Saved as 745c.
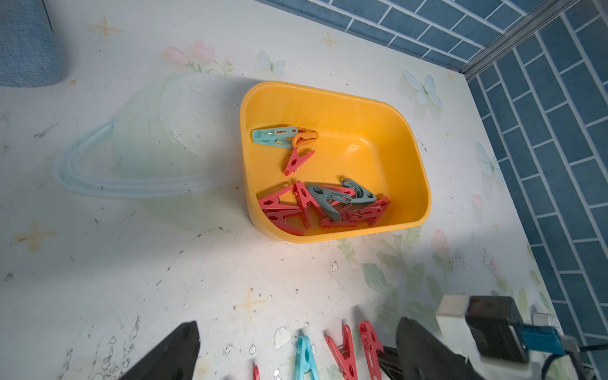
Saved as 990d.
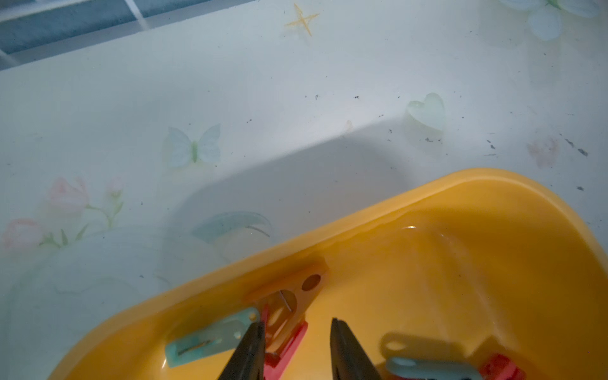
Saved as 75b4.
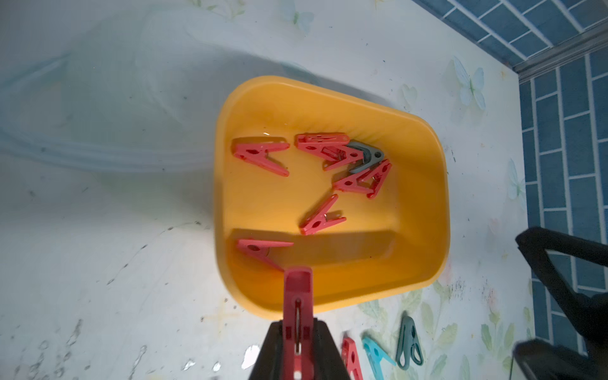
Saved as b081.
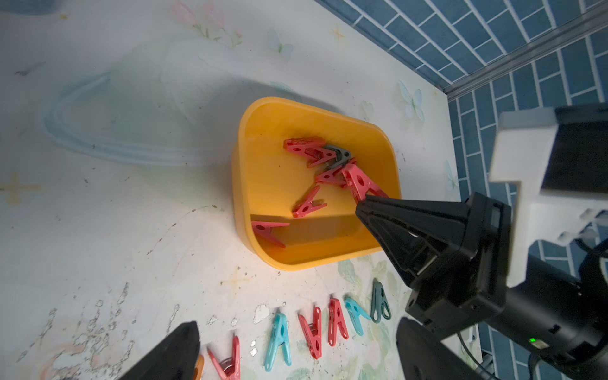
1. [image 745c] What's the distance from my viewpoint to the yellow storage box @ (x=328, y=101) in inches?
10.9in or so.
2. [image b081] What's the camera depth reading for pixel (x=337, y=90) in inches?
That's 14.6in.
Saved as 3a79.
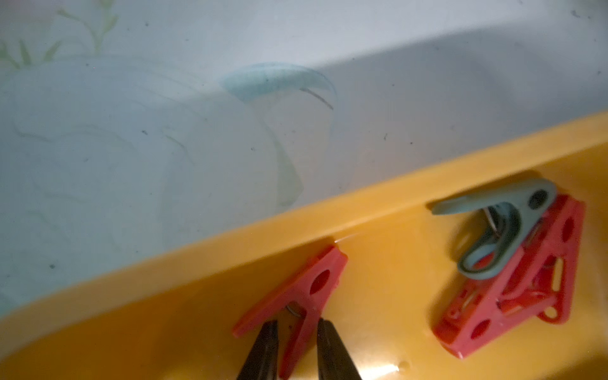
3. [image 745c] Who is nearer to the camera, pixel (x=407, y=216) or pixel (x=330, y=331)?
Pixel (x=330, y=331), it seems.
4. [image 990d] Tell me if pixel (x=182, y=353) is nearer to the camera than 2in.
No
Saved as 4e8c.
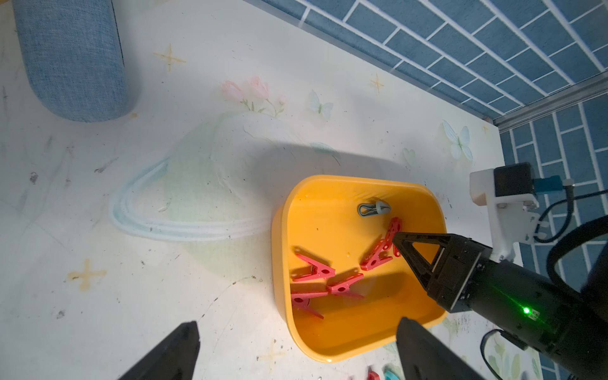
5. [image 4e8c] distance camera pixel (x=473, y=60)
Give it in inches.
16.8in, roughly.
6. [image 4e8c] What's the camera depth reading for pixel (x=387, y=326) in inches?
It's about 9.6in away.
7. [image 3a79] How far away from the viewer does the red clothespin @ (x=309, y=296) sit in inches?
It's about 3.6in away.
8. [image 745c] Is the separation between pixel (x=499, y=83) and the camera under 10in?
No
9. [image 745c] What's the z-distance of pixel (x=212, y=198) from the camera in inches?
Roughly 9.2in from the viewpoint.
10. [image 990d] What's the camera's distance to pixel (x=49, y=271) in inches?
5.6in or so.
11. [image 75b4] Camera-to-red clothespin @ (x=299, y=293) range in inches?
That's 3.5in.
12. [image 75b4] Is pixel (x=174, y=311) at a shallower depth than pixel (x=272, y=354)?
No
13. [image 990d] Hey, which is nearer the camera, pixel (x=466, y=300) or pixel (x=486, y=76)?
Pixel (x=466, y=300) is closest.
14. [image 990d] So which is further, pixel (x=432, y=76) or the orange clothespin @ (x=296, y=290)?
Pixel (x=432, y=76) is farther.
